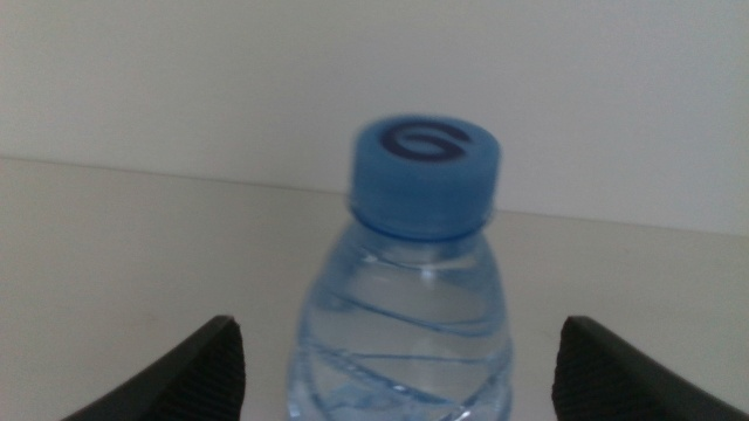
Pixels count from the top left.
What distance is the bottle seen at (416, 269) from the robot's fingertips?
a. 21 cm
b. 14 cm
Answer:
a
